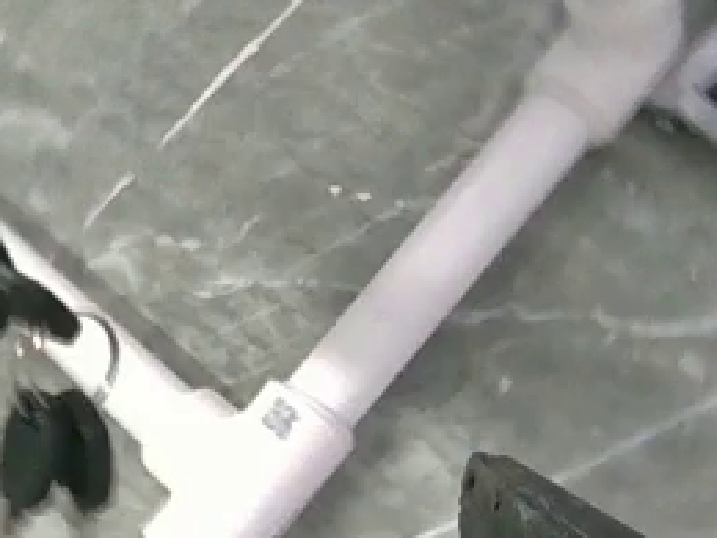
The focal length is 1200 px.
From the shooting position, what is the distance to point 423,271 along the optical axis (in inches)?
15.04

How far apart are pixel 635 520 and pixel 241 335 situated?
5.56 inches

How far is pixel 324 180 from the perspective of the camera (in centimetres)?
43.4

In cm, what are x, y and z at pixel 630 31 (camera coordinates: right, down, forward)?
(7.8, -7.0, 37.8)

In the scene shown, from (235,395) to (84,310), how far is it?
0.063 metres

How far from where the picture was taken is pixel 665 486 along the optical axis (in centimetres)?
36.7

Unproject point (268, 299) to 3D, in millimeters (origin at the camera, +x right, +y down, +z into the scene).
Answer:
(-33, 11, 421)

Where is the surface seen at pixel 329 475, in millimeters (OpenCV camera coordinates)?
(-11, 67, 390)

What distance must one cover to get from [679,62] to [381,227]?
4.19 inches

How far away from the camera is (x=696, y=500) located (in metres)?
0.363

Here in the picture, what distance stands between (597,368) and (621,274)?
32 mm

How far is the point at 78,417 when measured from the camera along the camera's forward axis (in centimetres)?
40.9

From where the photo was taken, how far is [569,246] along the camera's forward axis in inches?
15.85

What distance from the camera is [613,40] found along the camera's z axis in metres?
0.382

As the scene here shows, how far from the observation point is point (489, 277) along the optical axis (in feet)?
1.328

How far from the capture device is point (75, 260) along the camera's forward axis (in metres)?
0.446
